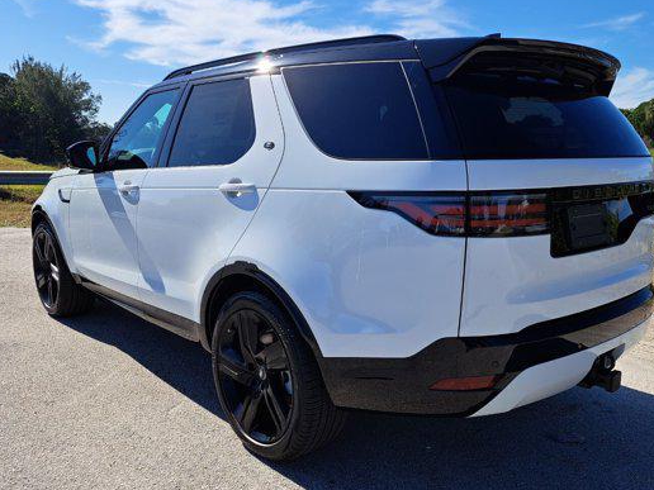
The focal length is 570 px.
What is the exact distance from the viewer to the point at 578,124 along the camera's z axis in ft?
8.06

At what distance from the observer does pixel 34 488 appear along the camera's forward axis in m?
2.54

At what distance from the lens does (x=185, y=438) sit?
2.98m

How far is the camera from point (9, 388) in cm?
365

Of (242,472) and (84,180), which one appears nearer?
(242,472)

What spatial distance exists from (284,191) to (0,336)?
3404 millimetres

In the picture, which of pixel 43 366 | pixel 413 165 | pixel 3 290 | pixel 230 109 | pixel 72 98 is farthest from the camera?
pixel 72 98

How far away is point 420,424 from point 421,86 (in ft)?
6.10

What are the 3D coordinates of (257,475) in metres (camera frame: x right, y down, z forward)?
(-0.32, 1.07, 2.63)

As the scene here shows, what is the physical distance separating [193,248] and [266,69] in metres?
1.00

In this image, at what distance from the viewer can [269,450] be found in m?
2.67

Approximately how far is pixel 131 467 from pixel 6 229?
9.35 metres

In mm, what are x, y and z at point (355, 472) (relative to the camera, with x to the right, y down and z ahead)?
(135, 1076, 2652)

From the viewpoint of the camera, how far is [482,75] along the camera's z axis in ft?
7.41

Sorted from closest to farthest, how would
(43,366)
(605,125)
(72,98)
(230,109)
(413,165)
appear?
(413,165)
(605,125)
(230,109)
(43,366)
(72,98)

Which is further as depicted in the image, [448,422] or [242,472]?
[448,422]

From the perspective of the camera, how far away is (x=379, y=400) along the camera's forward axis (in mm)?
2281

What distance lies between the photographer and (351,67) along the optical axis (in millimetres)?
2502

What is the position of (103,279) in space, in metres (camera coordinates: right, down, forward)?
(-1.60, 0.25, 4.17)

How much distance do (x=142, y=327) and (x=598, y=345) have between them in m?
3.78

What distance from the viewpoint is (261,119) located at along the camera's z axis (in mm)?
2788

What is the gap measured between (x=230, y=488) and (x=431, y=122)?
5.88 ft

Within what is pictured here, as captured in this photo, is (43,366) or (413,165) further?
(43,366)
